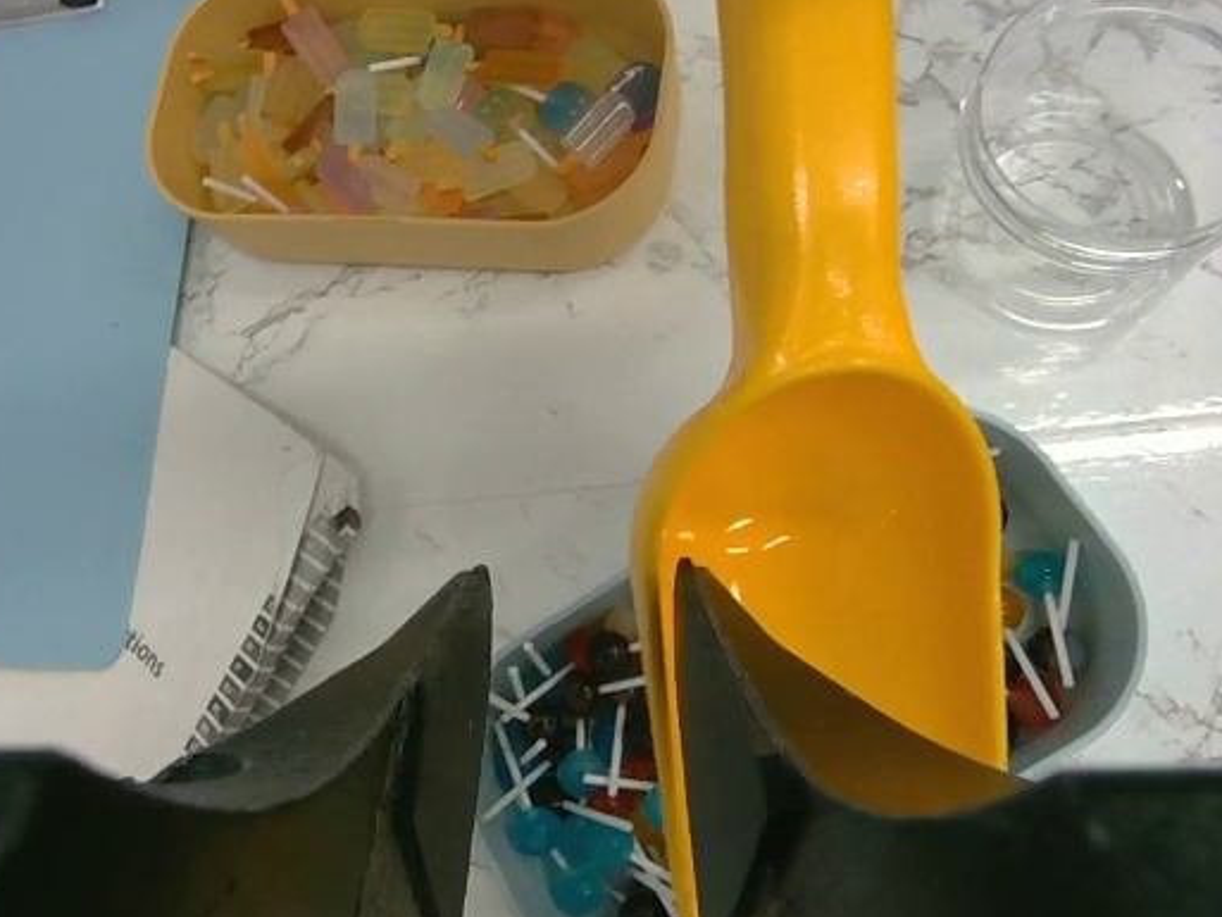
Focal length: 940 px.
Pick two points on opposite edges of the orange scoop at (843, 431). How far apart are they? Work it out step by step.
Real span: about 4.6 cm
Edges: (676, 435), (976, 428)
Apparent span = sqrt((976 - 676)^2 + (435 - 428)^2) = 300 px
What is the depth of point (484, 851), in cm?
25.9
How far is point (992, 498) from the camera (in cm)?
14.6
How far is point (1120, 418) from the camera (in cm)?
28.9
